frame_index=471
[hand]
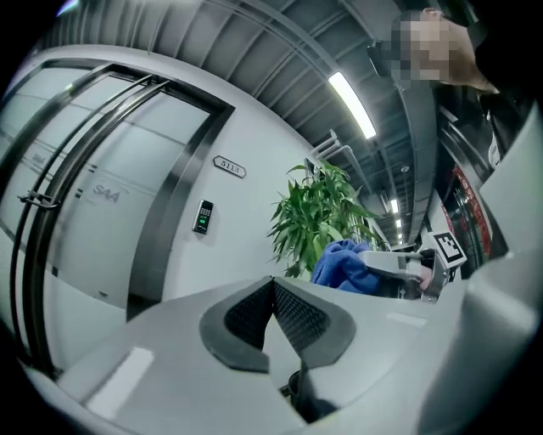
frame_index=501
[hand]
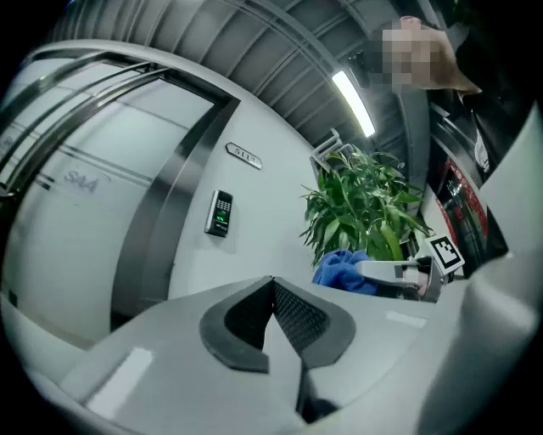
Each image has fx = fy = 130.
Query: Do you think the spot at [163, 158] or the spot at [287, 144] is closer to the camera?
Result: the spot at [163, 158]
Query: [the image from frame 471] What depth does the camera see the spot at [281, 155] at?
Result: 1.404 m
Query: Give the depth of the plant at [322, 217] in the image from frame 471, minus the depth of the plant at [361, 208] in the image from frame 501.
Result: 0.131 m
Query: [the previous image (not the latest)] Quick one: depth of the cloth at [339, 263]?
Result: 0.163 m
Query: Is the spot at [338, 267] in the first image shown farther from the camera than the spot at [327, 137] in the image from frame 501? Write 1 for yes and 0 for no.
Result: 0
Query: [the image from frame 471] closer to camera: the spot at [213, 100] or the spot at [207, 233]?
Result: the spot at [207, 233]
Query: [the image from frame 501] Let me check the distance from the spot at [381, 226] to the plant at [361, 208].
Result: 0.179 m
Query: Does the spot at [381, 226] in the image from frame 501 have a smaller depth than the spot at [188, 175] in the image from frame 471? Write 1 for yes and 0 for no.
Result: 1
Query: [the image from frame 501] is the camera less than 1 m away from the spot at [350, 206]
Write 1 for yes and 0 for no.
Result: 1
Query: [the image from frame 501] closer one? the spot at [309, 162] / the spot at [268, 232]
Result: the spot at [268, 232]
